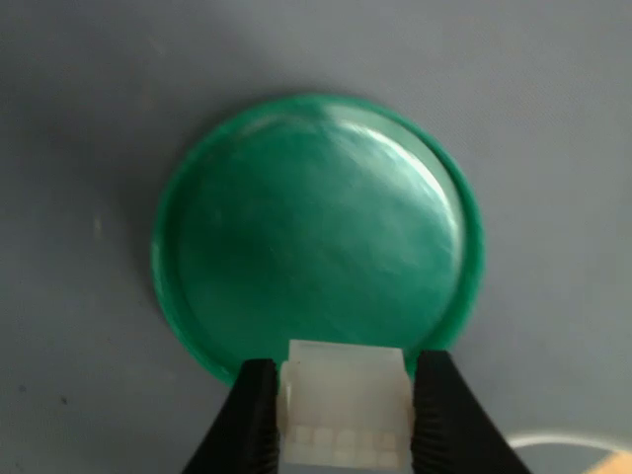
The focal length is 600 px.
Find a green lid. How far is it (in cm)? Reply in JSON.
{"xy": [316, 238], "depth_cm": 15.9}
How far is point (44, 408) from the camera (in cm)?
17.9
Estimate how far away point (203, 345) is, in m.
0.168
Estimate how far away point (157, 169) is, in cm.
15.4
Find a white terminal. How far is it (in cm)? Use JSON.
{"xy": [345, 403], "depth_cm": 11.5}
